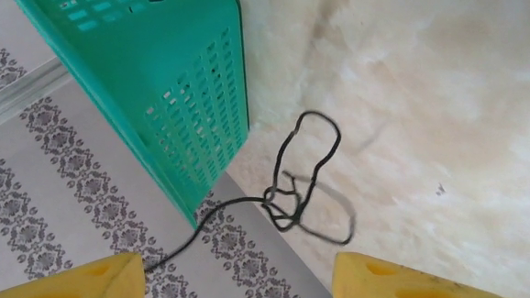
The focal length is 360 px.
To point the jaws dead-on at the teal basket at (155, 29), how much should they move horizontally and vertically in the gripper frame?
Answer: 4.2 centimetres to the left, 4.0 centimetres up
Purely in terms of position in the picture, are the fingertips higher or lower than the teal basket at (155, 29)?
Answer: lower
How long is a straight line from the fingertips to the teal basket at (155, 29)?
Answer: 13.6 centimetres
